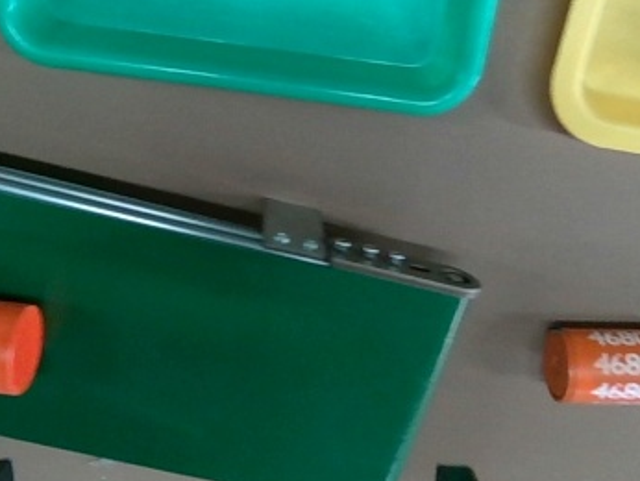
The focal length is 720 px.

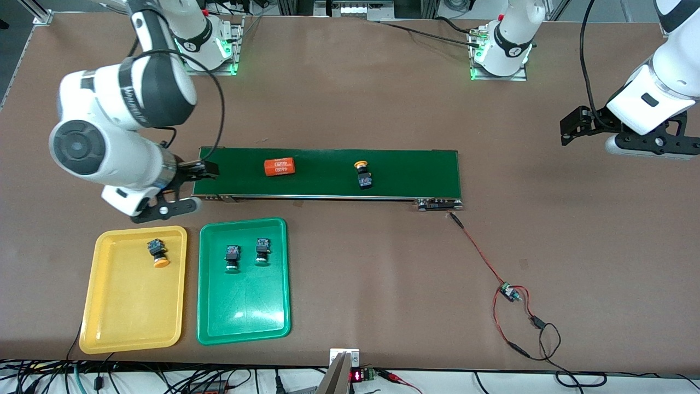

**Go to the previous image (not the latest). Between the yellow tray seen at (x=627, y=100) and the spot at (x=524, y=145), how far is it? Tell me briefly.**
Somewhere around 0.060 m.

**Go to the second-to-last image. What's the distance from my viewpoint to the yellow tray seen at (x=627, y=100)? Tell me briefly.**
Around 0.402 m.

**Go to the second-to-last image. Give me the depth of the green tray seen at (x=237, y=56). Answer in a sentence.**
The depth is 0.378 m.

